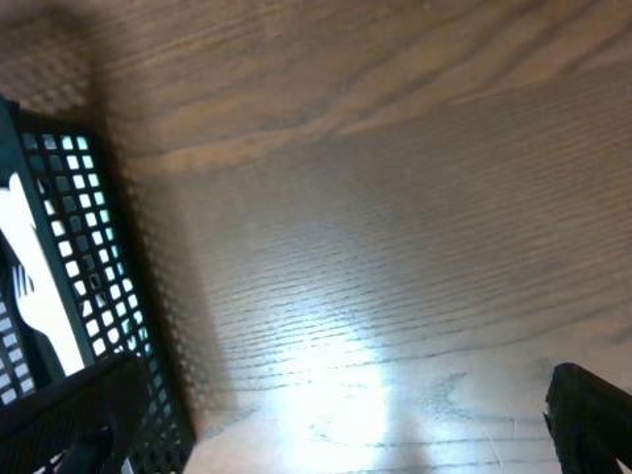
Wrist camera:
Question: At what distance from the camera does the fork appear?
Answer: 31.8 centimeters

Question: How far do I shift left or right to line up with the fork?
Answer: Left by 22.5 centimeters

